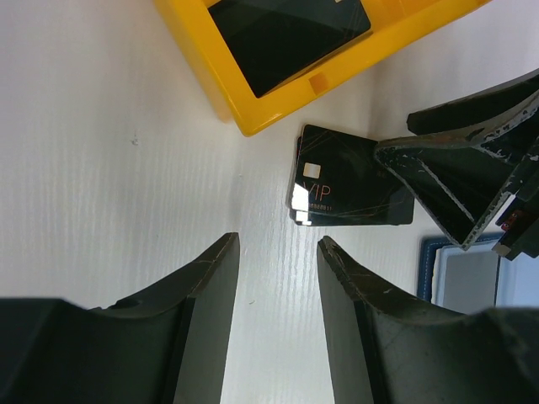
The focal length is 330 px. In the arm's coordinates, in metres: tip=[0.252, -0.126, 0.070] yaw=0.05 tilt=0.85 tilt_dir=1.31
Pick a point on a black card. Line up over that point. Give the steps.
Black card: at (339, 180)
Spot straight below the gripper: (247, 227)
Offset right in the picture ≈ 0.062 m
Offset up in the picture ≈ 0.029 m
Picture right, in the arm's axes = (cos(yaw), sin(yaw)) = (cos(0.05), sin(0.05)) = (0.999, 0.050)
Picture up, in the arm's axes = (-sin(yaw), cos(yaw)) = (-0.050, 0.999)
Move = offset right × picture right + offset up × picture up = 0.062 × (0.999, 0.050) + 0.029 × (-0.050, 0.999) = (0.060, 0.032) m
Target = tip + move = (0.252, -0.126) + (0.060, 0.032) = (0.312, -0.094) m
Length of the move = √(0.060² + 0.032²) = 0.068 m
Lined up before moving (within 0.02 m)? 0.068 ≥ 0.02, so no
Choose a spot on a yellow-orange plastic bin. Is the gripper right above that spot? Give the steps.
Yellow-orange plastic bin: at (433, 13)
Spot straight below the gripper: (247, 227)
Offset right in the picture ≈ 0.062 m
Offset up in the picture ≈ 0.099 m
Picture right, in the arm's axes = (cos(yaw), sin(yaw)) = (cos(0.05), sin(0.05)) = (0.999, 0.050)
Picture up, in the arm's axes = (-sin(yaw), cos(yaw)) = (-0.050, 0.999)
Move = offset right × picture right + offset up × picture up = 0.062 × (0.999, 0.050) + 0.099 × (-0.050, 0.999) = (0.057, 0.102) m
Target = tip + move = (0.252, -0.126) + (0.057, 0.102) = (0.309, -0.024) m
Length of the move = √(0.057² + 0.102²) = 0.117 m
Lined up (within 0.02 m)? 0.117 ≥ 0.02, so no
